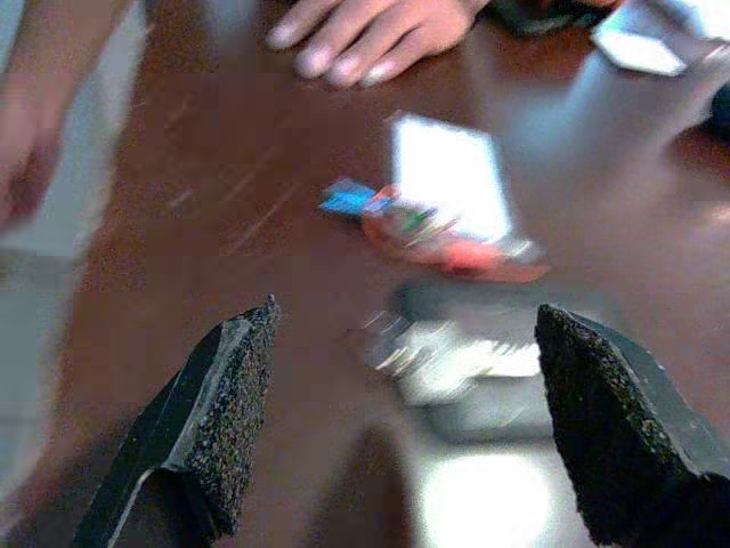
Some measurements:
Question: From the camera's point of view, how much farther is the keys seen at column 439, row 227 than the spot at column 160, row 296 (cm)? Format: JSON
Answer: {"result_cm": 5.1}

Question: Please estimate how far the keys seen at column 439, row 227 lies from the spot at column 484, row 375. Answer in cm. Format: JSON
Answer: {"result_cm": 7.4}

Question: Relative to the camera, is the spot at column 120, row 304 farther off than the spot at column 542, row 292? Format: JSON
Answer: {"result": false}

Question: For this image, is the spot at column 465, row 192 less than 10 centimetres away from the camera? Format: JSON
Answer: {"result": false}

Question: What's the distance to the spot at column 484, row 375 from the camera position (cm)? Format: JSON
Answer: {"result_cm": 16.3}

